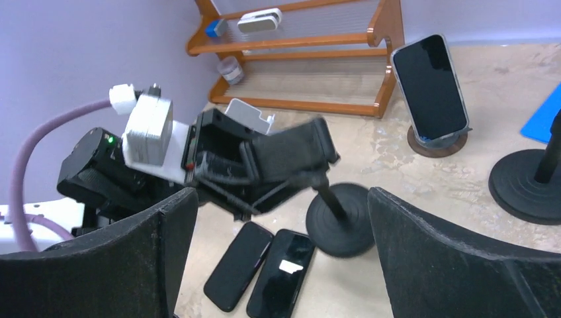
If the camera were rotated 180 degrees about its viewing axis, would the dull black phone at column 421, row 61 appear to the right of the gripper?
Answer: no
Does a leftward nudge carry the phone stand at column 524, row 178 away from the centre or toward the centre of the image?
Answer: toward the centre
